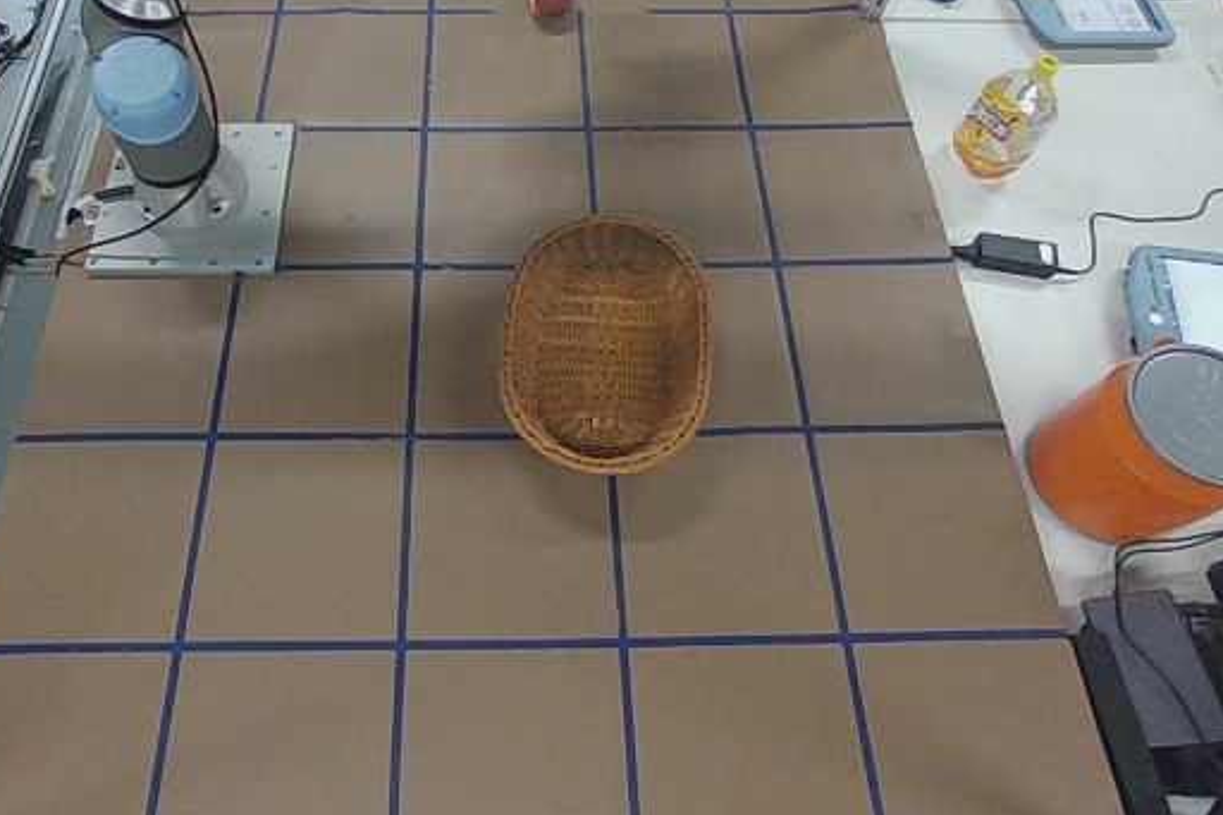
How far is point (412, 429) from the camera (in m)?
1.065
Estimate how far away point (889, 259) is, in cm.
118.1
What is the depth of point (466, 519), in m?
1.013
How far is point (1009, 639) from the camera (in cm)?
94.1
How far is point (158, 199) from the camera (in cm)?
114.7
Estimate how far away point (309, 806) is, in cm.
87.2
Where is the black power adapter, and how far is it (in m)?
(1035, 259), 1.253 m
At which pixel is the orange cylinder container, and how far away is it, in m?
(1147, 443), 0.919 m
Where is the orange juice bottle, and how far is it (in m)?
(1009, 113), 1.240 m
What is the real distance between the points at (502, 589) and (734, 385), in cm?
37.7
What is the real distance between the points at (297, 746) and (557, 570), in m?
0.323
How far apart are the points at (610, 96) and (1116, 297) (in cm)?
76.1
